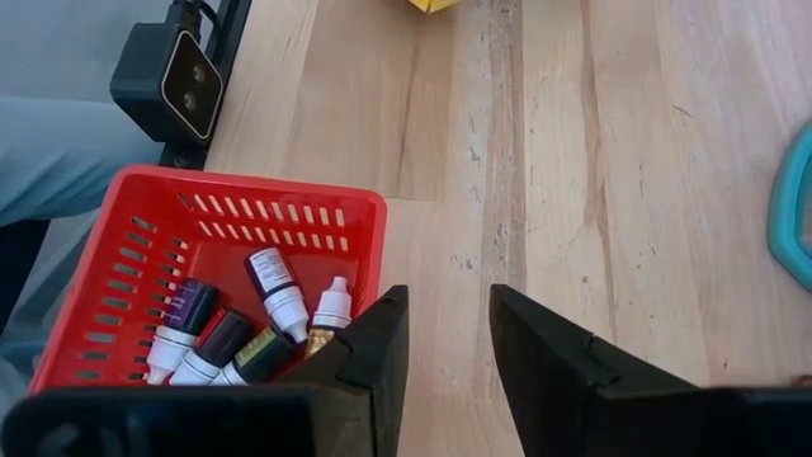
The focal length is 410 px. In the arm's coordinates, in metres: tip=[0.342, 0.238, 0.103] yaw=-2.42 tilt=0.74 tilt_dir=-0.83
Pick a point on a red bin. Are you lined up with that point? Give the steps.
Red bin: pixel (184, 222)
Spot straight below the gripper: (433, 343)
Offset right in the picture ≈ -0.120 m
Offset up in the picture ≈ 0.053 m
Picture right, in the arm's axes = (cos(yaw), sin(yaw)) = (cos(-2.42), sin(-2.42)) = (-0.751, -0.661)
Picture up, in the arm's axes = (-sin(yaw), cos(yaw)) = (0.661, -0.751)
Move = offset right · picture right + offset up · picture up = -0.120 · (-0.751, -0.661) + 0.053 · (0.661, -0.751) = (0.125, 0.040) m
Goal = tip + move = (0.342, 0.238) + (0.125, 0.040) = (0.467, 0.278) m
Length of the move = √(0.125² + 0.040²) = 0.131 m
Lined up (within 0.02 m)? 0.131 ≥ 0.02, so no
